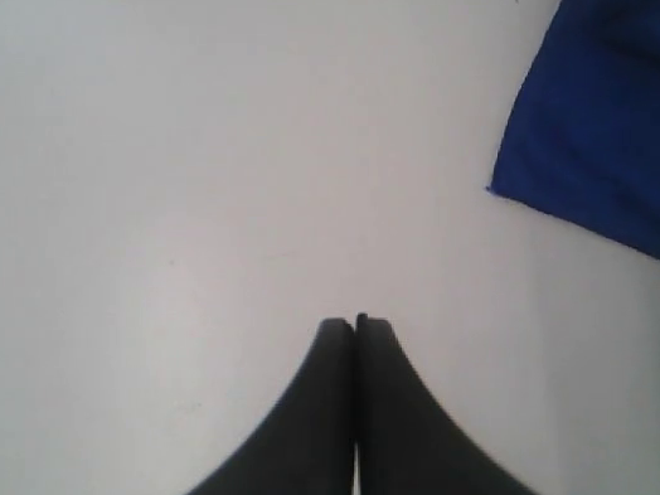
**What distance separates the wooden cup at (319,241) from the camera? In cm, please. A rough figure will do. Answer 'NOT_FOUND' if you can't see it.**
NOT_FOUND

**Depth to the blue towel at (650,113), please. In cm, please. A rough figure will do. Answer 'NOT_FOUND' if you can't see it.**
37

